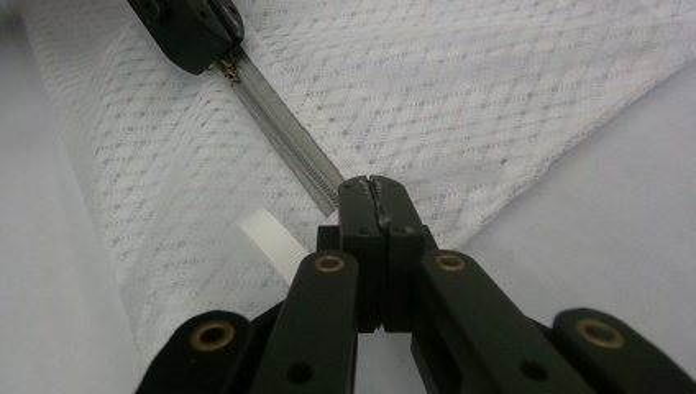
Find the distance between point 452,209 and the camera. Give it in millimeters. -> 100 millimeters
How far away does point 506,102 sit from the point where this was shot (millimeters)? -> 125 millimeters
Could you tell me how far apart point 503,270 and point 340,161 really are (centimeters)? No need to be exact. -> 6 centimeters
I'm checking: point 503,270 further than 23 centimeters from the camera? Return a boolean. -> False
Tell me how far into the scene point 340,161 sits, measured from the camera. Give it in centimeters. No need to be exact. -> 11 centimeters
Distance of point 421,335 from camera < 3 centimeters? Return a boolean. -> False
